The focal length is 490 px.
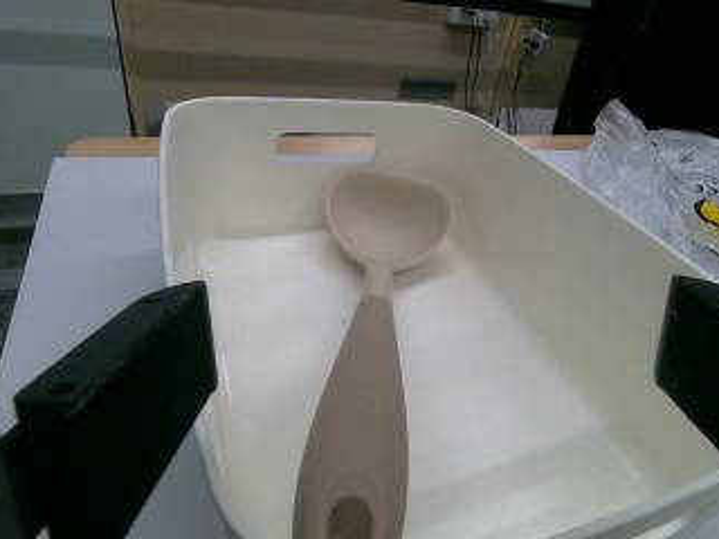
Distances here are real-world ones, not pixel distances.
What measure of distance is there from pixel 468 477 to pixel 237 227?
211 mm

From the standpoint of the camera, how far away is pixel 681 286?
8.6 cm

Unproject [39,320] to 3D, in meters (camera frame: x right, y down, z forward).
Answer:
(-0.163, 0.026, 0.255)

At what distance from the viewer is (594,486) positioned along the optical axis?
0.211 meters

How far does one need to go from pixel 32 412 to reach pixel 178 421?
0.089 ft

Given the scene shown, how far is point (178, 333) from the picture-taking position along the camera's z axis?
0.275 ft

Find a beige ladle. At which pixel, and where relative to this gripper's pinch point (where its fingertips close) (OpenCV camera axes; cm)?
[365,360], offset (-1.4, 2.0, 2.8)

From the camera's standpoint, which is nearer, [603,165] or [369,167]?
[369,167]

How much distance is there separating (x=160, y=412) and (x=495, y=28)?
1.714 meters

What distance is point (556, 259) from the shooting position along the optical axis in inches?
10.58

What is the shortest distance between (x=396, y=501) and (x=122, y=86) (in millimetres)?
1400

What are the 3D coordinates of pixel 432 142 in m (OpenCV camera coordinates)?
(0.052, -0.089, 0.339)

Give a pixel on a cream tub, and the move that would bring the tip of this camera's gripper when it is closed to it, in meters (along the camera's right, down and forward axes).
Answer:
(583, 293), offset (0.103, 0.006, 0.140)

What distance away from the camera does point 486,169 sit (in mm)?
319

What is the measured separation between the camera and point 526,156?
286 mm

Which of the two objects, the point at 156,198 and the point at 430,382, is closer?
the point at 430,382

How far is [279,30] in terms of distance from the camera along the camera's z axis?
1.332 meters

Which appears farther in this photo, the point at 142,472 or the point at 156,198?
the point at 156,198

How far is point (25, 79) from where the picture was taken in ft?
3.852
